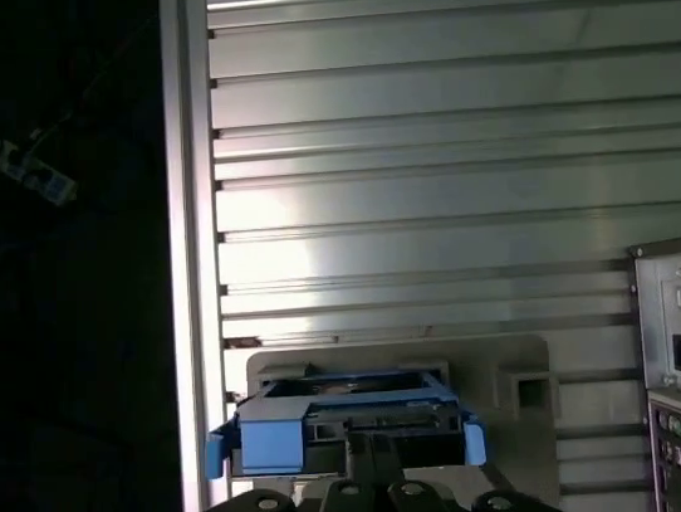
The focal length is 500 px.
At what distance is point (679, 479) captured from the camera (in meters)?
0.312

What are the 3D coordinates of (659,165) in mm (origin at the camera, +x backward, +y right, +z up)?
(-367, 236, 67)

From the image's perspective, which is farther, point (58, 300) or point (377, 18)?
point (58, 300)

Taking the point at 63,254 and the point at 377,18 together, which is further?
the point at 63,254

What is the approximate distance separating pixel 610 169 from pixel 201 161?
1.002 ft

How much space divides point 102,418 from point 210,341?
1.011 meters

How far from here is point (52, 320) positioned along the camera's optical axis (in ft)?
3.957

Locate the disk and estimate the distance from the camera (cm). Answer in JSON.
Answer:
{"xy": [351, 417], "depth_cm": 21.4}

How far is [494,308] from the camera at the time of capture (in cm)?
36.4

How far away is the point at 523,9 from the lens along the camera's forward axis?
0.379 metres

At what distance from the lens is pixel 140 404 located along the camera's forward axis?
1.191 metres

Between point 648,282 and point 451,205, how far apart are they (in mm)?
147

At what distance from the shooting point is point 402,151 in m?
0.375

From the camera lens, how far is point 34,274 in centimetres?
121.3

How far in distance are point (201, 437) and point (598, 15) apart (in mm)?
436

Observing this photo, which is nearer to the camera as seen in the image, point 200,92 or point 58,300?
point 200,92

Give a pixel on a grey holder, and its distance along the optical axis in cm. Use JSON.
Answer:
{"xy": [513, 360], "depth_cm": 35.5}

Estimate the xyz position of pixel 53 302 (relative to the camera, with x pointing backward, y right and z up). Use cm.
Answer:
(-120.9, -70.7, -11.5)

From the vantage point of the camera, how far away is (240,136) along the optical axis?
0.382 metres
